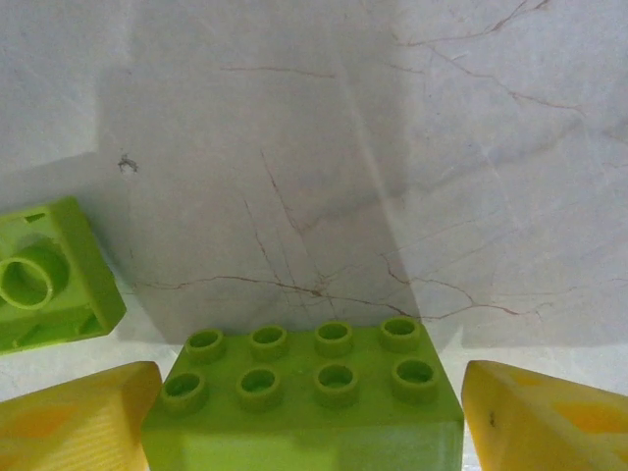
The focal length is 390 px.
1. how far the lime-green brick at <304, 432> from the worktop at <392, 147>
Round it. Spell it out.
six centimetres
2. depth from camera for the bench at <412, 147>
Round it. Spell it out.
nine centimetres
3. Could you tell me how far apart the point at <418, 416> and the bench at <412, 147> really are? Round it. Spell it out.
six centimetres
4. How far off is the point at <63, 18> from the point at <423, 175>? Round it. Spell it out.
eight centimetres
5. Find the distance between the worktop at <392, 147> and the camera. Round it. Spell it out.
nine centimetres
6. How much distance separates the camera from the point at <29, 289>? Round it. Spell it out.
nine centimetres
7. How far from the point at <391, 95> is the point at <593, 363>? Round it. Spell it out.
nine centimetres
